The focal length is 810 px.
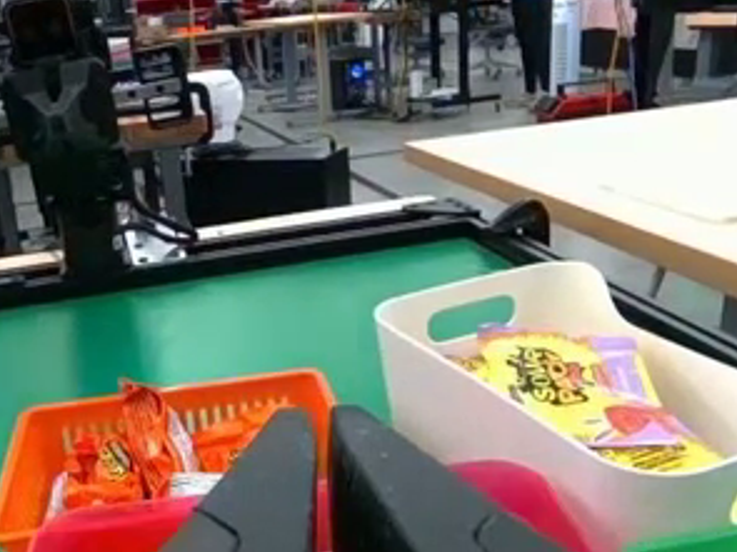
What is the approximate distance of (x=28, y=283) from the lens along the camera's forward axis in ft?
2.31

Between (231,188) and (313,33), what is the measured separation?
100.07 inches

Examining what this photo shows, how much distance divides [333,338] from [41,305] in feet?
0.94

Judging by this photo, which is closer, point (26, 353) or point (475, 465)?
point (475, 465)

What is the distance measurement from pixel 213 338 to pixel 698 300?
398mm

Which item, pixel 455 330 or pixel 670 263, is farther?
pixel 670 263

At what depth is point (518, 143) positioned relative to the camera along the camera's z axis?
1.15 m

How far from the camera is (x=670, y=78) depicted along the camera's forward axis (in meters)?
4.10

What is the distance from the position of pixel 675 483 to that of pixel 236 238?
1.921 ft

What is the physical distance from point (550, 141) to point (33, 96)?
78.6cm

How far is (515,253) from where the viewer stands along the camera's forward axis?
72.8 centimetres

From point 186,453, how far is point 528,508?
15.5 centimetres

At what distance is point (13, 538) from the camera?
0.28m

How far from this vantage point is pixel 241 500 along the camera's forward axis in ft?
0.25

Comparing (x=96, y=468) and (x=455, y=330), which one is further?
(x=455, y=330)

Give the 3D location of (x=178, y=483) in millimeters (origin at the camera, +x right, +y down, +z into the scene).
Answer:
(-83, 91, 345)

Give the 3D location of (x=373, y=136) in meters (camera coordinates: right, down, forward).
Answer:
(0.007, -0.773, 4.635)

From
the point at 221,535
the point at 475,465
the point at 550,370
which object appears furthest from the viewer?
the point at 550,370

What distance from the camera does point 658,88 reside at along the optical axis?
4.10 meters

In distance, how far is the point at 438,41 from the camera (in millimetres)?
5015

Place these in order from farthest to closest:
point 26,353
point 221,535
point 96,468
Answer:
1. point 26,353
2. point 96,468
3. point 221,535

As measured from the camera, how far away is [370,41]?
16.529ft

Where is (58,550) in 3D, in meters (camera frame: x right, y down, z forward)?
(-0.112, 0.099, 0.276)
